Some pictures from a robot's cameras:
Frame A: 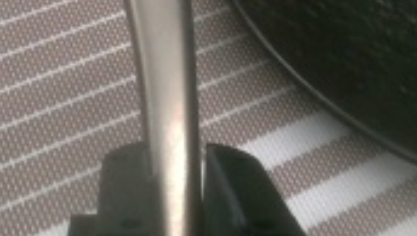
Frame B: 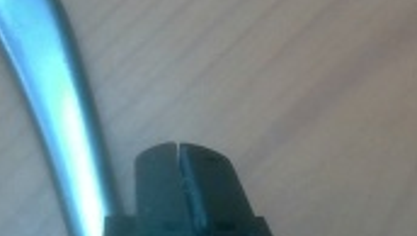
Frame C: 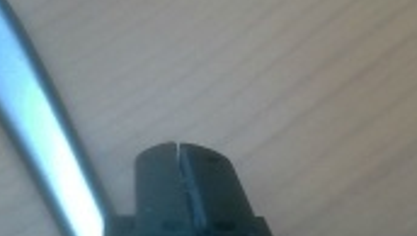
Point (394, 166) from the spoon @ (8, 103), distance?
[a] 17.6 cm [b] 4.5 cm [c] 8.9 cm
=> c
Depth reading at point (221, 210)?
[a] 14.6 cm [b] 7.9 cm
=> b
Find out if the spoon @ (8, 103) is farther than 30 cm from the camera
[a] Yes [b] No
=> b
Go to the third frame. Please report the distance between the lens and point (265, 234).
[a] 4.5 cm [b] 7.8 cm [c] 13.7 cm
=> b
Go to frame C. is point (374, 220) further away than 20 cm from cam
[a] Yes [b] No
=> b
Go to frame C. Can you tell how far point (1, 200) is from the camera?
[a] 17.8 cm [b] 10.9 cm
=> b
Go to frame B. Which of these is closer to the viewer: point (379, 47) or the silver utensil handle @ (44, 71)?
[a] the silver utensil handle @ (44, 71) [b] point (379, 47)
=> a
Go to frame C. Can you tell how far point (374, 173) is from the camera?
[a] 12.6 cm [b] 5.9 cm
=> a
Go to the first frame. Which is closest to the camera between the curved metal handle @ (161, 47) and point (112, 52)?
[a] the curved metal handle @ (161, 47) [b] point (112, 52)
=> a
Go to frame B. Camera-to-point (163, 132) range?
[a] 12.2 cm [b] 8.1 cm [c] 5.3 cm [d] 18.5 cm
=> a
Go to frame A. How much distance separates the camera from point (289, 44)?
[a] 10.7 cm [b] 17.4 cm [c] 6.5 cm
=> b
